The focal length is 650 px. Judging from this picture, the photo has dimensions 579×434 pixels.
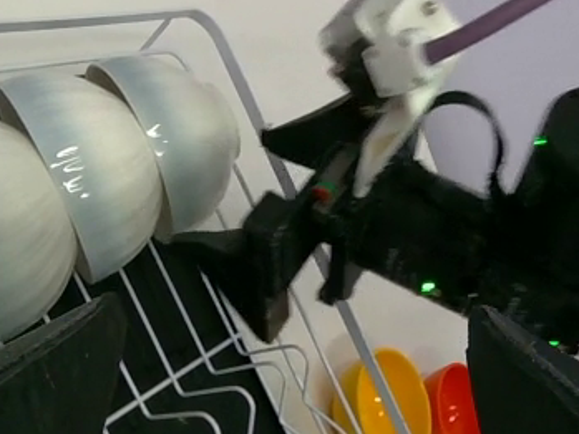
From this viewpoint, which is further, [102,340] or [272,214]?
[272,214]

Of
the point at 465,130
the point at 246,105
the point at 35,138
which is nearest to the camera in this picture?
the point at 35,138

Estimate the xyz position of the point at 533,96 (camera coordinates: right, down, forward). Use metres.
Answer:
(0.334, -0.164, 0.876)

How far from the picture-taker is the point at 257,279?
0.970ft

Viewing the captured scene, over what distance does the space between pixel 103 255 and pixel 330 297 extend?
0.116m

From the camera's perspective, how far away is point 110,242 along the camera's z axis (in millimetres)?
328

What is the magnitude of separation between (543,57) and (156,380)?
693 mm

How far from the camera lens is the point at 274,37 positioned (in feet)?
2.442

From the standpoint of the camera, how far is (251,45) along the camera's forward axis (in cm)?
70.7

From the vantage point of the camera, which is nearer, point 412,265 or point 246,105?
point 412,265

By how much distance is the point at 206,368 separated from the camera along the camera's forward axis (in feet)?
1.482

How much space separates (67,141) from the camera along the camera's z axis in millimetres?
317

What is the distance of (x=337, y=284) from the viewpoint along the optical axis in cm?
31.3

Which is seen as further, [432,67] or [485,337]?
[432,67]

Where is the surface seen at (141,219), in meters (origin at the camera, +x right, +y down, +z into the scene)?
(-0.077, 0.001, 0.345)

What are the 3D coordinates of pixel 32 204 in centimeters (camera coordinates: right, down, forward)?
(-11.6, -0.5, 29.8)

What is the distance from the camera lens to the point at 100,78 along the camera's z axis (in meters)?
0.368

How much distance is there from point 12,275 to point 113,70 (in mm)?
136

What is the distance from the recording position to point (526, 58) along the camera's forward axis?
87.5 cm

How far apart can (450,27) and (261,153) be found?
1.371ft

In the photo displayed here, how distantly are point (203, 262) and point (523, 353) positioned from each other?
0.814 ft

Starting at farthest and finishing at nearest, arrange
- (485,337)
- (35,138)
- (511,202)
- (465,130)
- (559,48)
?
(465,130) > (559,48) > (35,138) > (511,202) > (485,337)

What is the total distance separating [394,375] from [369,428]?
5.7 centimetres
